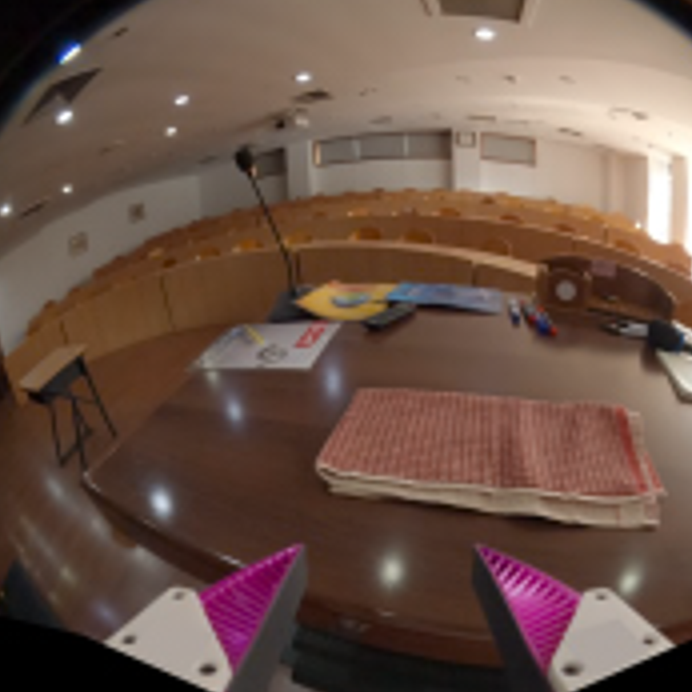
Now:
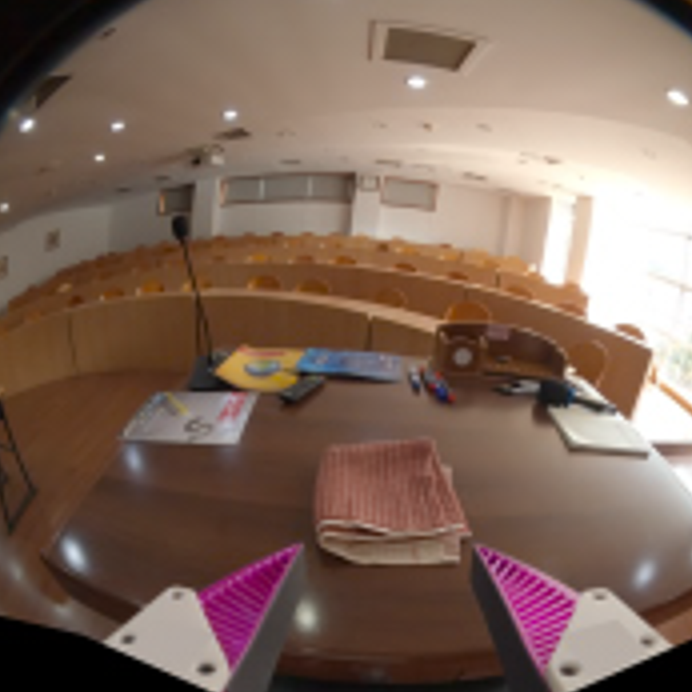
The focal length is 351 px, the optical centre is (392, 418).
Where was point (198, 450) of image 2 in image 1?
[266, 374]
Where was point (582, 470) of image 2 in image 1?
[691, 423]
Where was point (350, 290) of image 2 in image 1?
[455, 240]
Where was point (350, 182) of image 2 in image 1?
[447, 138]
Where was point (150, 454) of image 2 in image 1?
[216, 380]
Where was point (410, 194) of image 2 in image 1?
[509, 149]
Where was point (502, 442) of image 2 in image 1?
[607, 379]
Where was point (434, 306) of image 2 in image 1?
[542, 256]
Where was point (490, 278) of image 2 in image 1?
[597, 231]
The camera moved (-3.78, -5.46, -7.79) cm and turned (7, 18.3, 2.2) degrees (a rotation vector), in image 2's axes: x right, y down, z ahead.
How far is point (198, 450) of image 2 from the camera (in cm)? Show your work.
Match in image 1: (266, 374)
Lens distortion: too large to triangulate
Depth by eye ≈ 55.3 cm
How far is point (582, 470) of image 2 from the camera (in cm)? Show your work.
Match in image 1: (691, 423)
Lens distortion: too large to triangulate
Depth by eye ≈ 62.3 cm
